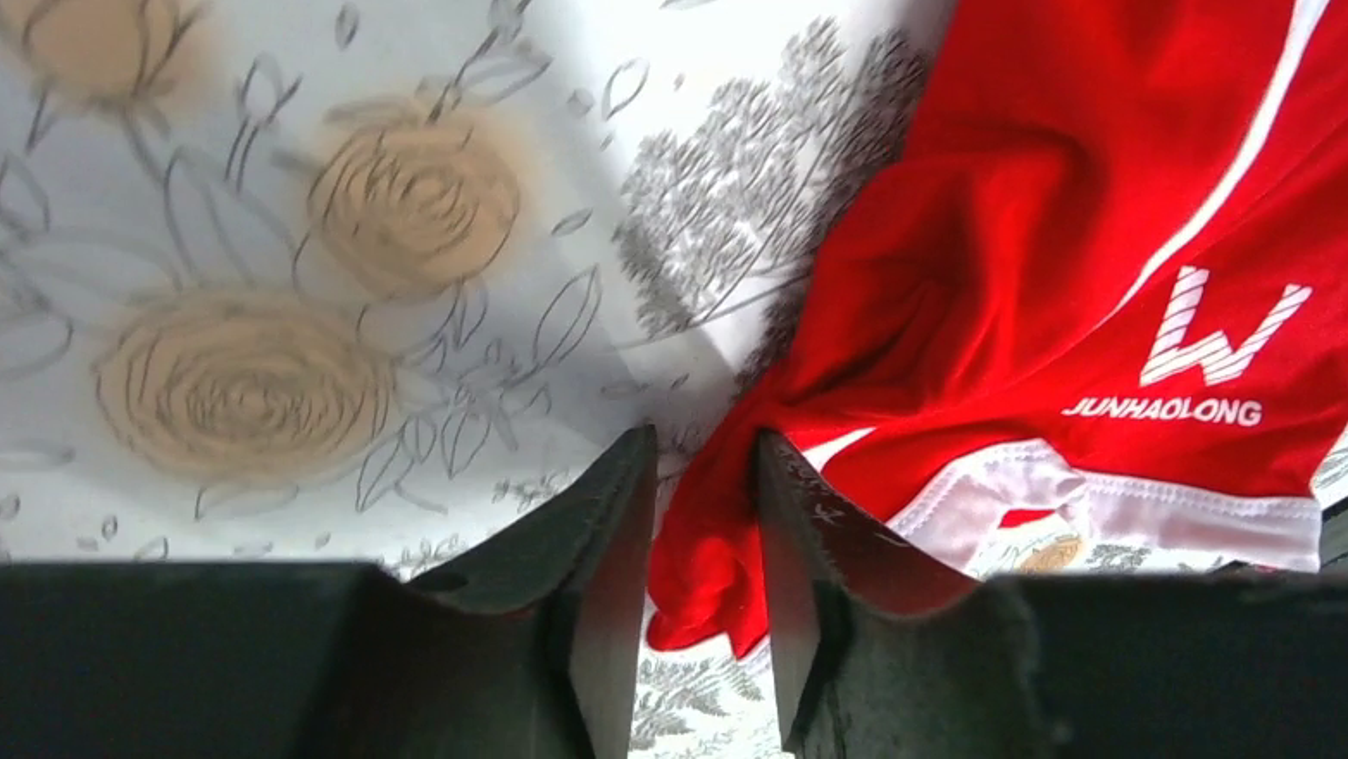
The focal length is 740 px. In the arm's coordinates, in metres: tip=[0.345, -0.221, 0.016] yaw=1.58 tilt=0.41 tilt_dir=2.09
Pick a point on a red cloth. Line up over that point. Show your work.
Red cloth: pixel (992, 302)
Where the gripper would land: (702, 446)
Gap right in the image ≈ 0.045 m
Gap up in the image ≈ 0.037 m
Image right, in the arm's axes = (cos(yaw), sin(yaw)) = (cos(1.58), sin(1.58)) = (-0.009, 1.000)
Image up, in the arm's axes = (-sin(yaw), cos(yaw)) = (-1.000, -0.009)
Move = gap right × image right + gap up × image up = 0.045 × (-0.009, 1.000) + 0.037 × (-1.000, -0.009) = (-0.037, 0.045) m
Target = tip + move = (0.345, -0.221) + (-0.037, 0.045) = (0.308, -0.176) m
Distance to move = √((-0.037)² + 0.045²) = 0.058 m
Lined up before the move (within 0.02 m)? 0.058 ≥ 0.02, so no
